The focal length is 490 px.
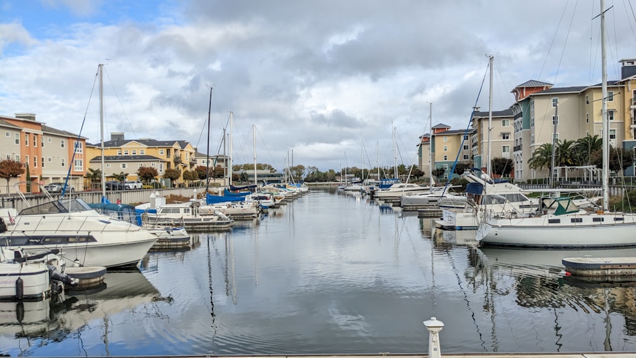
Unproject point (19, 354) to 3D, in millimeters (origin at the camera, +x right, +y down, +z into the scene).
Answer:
(-8165, 4800, 13523)

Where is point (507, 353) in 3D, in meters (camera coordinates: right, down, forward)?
(3.79, 3.51, 9.91)

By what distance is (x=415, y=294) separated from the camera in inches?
783

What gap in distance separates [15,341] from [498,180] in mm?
40224

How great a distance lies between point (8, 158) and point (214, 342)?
53342 mm

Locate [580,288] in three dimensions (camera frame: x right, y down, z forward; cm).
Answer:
(1073, 446, 2017)

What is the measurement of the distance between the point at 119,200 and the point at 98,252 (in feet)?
116

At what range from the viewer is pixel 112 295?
19953mm

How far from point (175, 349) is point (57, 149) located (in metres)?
65.8

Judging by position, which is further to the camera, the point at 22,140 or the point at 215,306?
the point at 22,140

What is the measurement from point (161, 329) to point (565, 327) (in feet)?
41.5

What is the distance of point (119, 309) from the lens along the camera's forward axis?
18078 millimetres

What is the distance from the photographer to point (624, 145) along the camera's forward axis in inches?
2441

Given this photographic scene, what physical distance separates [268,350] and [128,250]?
1327 centimetres

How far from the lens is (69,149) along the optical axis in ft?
240

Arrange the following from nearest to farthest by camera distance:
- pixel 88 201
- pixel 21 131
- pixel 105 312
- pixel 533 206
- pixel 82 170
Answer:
pixel 105 312 → pixel 533 206 → pixel 88 201 → pixel 21 131 → pixel 82 170

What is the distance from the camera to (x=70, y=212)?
23.6 meters

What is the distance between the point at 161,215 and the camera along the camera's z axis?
41344mm

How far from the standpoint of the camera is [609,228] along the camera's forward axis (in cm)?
2772

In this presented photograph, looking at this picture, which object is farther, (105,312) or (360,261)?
(360,261)

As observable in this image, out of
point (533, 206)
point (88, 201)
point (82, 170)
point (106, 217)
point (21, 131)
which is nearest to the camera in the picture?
point (106, 217)

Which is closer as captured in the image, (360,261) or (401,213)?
(360,261)

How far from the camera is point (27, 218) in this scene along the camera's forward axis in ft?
75.9
